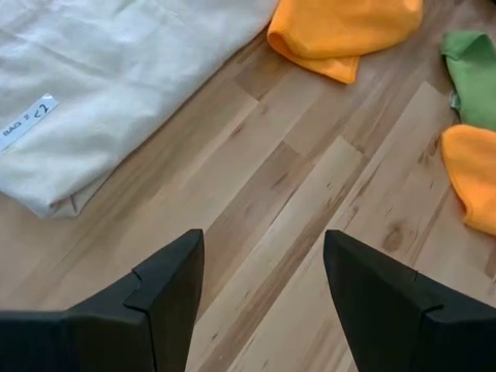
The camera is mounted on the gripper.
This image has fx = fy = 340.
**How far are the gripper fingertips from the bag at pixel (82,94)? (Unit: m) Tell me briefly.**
Around 0.248 m to the bag at pixel (82,94).

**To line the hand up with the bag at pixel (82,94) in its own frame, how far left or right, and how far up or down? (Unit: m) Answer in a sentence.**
It's 0.145 m to the left and 0.034 m up in the gripper's frame.

